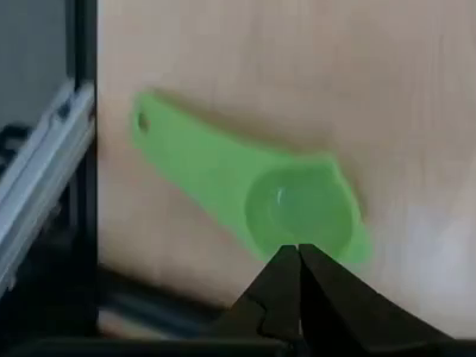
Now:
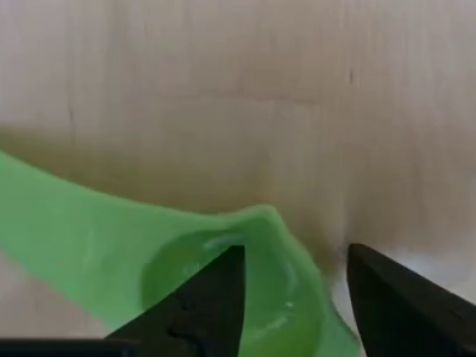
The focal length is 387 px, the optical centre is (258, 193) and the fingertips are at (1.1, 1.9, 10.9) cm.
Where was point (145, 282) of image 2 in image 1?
[248, 201]
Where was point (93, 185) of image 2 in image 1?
[223, 127]
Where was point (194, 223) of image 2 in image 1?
[281, 164]
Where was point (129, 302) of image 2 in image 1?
[238, 212]
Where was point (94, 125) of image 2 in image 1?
[228, 94]
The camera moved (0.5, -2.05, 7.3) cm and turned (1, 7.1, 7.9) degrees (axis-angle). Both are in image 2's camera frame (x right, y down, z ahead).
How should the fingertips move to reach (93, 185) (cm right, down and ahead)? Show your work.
Match in image 1: (223, 127)
Lens distortion: small
Corrected for the turn = (223, 127) rotated by (-1, -7.1, -7.9) degrees = (166, 142)
Shift in x = 166 - 93 = 73 px
Pixels from centre = 166 - 258 = -92 px
Depth = (focal length × move right - pixels from centre × move ahead) / shift = (387 × 0.5 - (-92) × 7.3) / 73 = (193.5 - (-671.6)) / 73 = 865.1 / 73 = 11.9 cm
Right of the camera = (x - centre x) × depth / focal length = (93 - 258) × 11.9 / 387 = -5.1 cm
Down from the camera = (y - centre y) × depth / focal length = (185 - 193) × 11.9 / 387 = -0.2 cm
Offset = (right, down, depth) - fingertips = (-5.1, -0.2, 11.9) - (1.1, 1.9, 10.9) = (-6.2, -2.1, 1.0) cm
Between the fingers? no
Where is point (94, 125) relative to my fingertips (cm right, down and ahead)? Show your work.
Match in image 1: (228, 94)
Lens distortion: small
Corrected for the turn = (228, 94) rotated by (-1, -7.1, -7.9) degrees = (166, 108)
Shift in x = 166 - 94 = 72 px
Pixels from centre = 166 - 258 = -92 px
Depth = (focal length × move right - pixels from centre × move ahead) / shift = (387 × 0.5 - (-92) × 7.3) / 72 = (193.5 - (-671.6)) / 72 = 865.1 / 72 = 12.0 cm
Right of the camera = (x - centre x) × depth / focal length = (94 - 258) × 12.0 / 387 = -5.1 cm
Down from the camera = (y - centre y) × depth / focal length = (125 - 193) × 12.0 / 387 = -2.1 cm
Offset = (right, down, depth) - fingertips = (-5.1, -2.1, 12.0) - (1.1, 1.9, 10.9) = (-6.2, -4.0, 1.1) cm
Between the fingers? no
